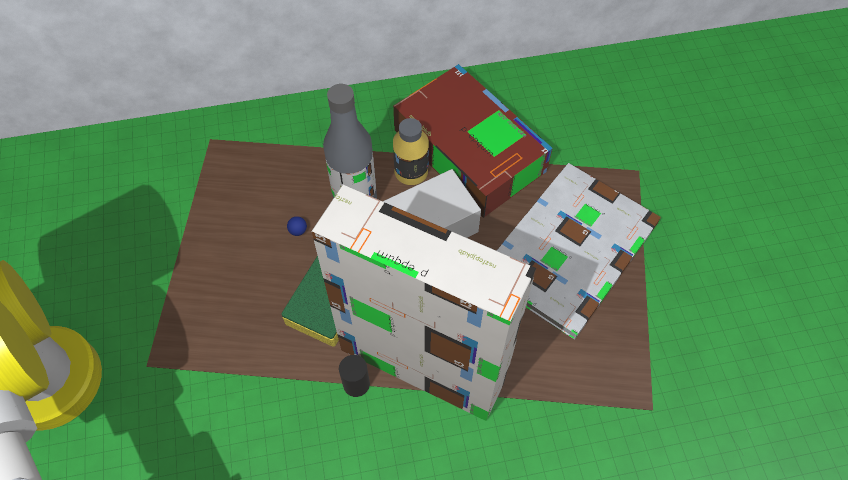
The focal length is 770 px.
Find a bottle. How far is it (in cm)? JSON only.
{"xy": [410, 152], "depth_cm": 102.9}
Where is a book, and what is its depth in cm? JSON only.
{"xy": [577, 246], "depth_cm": 102.6}
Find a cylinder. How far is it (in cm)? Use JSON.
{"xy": [354, 375], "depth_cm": 89.6}
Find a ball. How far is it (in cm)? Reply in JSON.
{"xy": [296, 226], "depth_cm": 103.1}
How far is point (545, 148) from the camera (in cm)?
105.4
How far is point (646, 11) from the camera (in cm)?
142.9
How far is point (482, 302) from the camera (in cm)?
67.5
